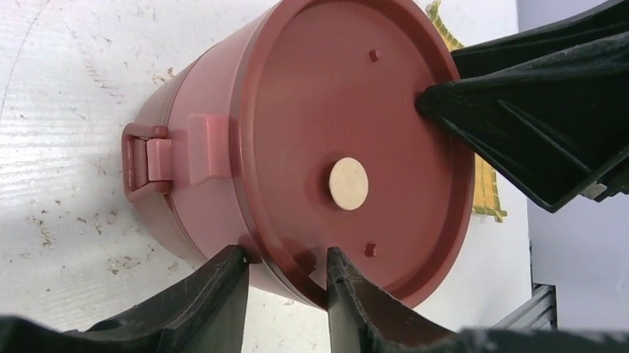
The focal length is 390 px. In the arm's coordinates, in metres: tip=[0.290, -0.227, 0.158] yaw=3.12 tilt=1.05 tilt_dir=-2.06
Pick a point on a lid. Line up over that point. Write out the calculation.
Lid: at (347, 57)
Where the gripper would land: (283, 252)
Gap right in the picture: about 0.026 m
Gap up in the picture: about 0.080 m
Picture right, in the arm's axes = (cos(yaw), sin(yaw)) = (cos(3.12), sin(3.12)) = (-1.000, 0.022)
Picture up, in the arm's axes = (-sin(yaw), cos(yaw)) = (-0.022, -1.000)
Move = gap right * picture right + gap up * picture up = 0.026 * (-1.000, 0.022) + 0.080 * (-0.022, -1.000) = (-0.028, -0.079) m
Target = tip + move = (0.290, -0.227) + (-0.028, -0.079) = (0.262, -0.306) m
Distance to move = sqrt((-0.028)^2 + (-0.079)^2) = 0.084 m
Lined up to begin with (within 0.02 m)? 0.084 >= 0.02, so no
